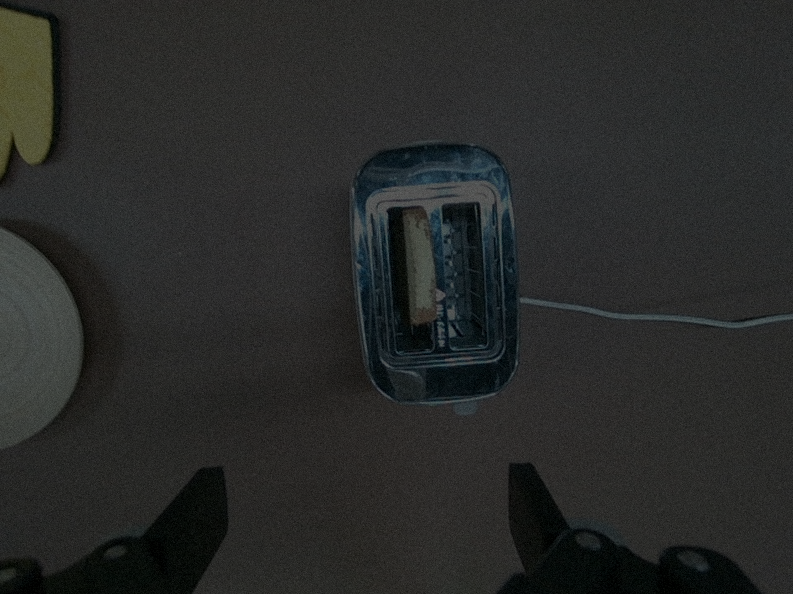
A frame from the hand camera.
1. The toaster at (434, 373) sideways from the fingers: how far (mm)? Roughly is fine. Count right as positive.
47
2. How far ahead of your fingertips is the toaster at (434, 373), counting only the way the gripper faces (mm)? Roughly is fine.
293
